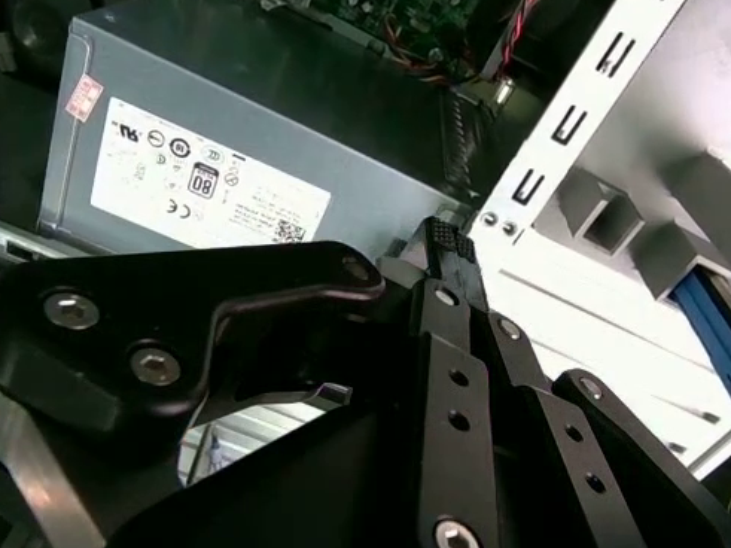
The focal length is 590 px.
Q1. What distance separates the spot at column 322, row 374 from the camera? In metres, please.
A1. Roughly 0.112 m.

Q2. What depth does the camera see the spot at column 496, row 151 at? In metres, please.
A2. Approximately 0.263 m.

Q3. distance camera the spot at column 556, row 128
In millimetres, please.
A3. Close to 172 mm.

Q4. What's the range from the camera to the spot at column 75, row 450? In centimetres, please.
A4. Roughly 7.0 cm from the viewpoint.

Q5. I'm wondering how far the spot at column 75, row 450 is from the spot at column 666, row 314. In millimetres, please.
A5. Estimated: 415 mm.

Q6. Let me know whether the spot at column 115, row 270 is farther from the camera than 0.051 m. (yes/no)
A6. yes

